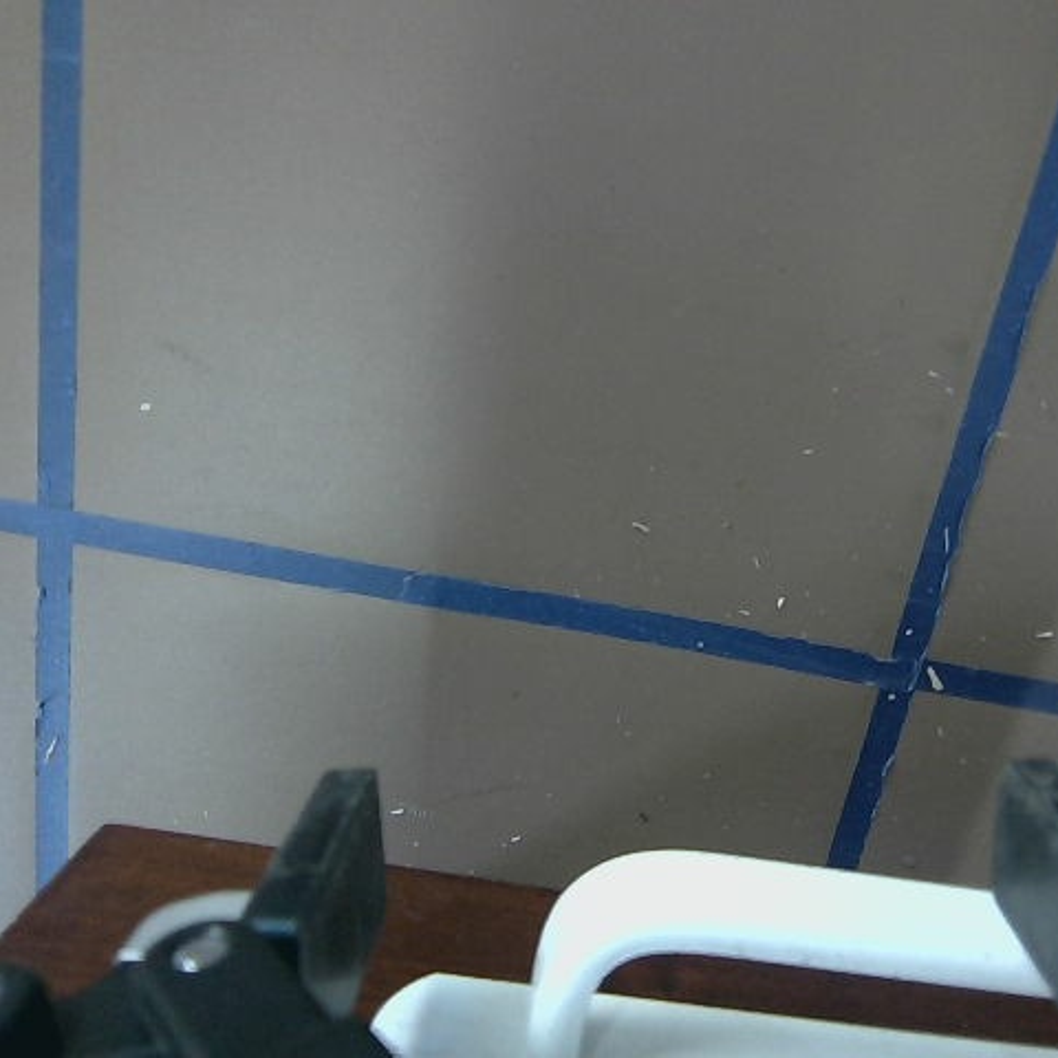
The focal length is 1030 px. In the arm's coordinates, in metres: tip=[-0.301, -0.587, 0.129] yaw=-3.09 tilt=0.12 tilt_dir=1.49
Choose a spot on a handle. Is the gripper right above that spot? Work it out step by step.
Handle: pixel (638, 904)
Spot straight below the gripper: (675, 518)
Error right in the image ≈ -0.008 m
Error up in the image ≈ -0.018 m
Image right, in the arm's axes = (cos(yaw), sin(yaw)) = (cos(-3.09), sin(-3.09)) = (-0.999, -0.052)
Image up, in the arm's axes = (-sin(yaw), cos(yaw)) = (0.052, -0.999)
Move = error right · image right + error up · image up = -0.008 · (-0.999, -0.052) + (-0.018) · (0.052, -0.999) = (0.007, 0.018) m
Goal = tip + move = (-0.301, -0.587) + (0.007, 0.018) = (-0.294, -0.569) m
Distance to move = √(0.007² + 0.018²) = 0.019 m
Lined up (within 0.02 m)? 0.019 < 0.02, so yes
